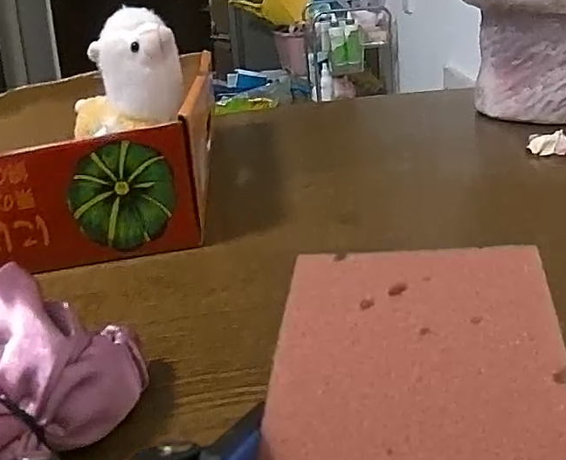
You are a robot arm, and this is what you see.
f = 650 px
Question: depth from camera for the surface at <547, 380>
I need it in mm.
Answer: 119 mm

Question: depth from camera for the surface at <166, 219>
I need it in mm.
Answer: 339 mm

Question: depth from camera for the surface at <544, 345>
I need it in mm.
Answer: 127 mm

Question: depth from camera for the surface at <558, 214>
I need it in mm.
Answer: 331 mm

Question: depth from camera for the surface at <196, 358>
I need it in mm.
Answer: 256 mm

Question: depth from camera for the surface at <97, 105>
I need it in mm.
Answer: 457 mm

